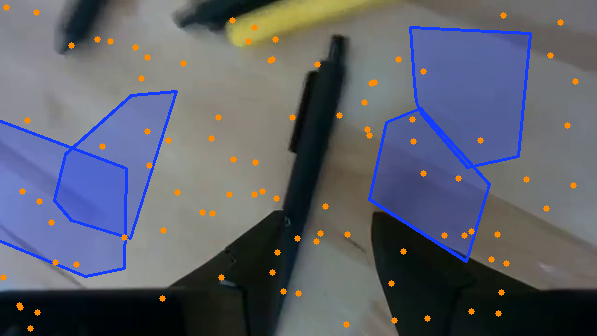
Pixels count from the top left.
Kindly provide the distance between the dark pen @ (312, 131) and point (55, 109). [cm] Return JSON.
{"value_cm": 12.8}
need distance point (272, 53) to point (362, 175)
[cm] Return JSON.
{"value_cm": 5.5}
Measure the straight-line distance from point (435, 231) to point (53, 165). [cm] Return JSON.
{"value_cm": 17.4}
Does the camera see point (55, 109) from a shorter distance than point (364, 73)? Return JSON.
{"value": false}
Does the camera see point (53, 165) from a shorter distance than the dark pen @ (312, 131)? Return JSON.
{"value": false}
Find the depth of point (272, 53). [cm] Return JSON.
{"value_cm": 11.2}
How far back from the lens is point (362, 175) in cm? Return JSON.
{"value_cm": 10.6}
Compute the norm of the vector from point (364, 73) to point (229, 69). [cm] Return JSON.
{"value_cm": 5.1}
